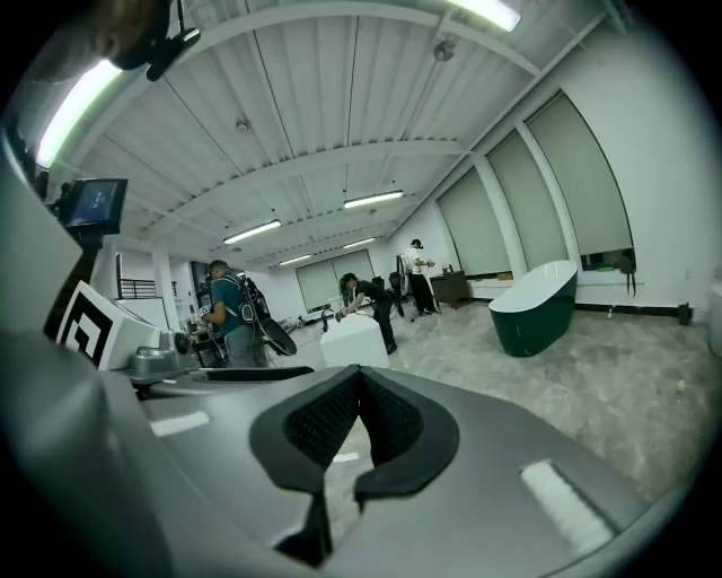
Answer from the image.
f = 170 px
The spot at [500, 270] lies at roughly 268 centimetres from the camera.
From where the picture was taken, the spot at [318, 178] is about 246 centimetres away.
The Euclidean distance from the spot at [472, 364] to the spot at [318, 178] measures 323 centimetres.
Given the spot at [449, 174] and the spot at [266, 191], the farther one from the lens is the spot at [449, 174].
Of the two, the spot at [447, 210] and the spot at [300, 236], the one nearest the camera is the spot at [447, 210].
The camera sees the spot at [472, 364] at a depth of 143 centimetres.
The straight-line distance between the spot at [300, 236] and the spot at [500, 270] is 460 centimetres.
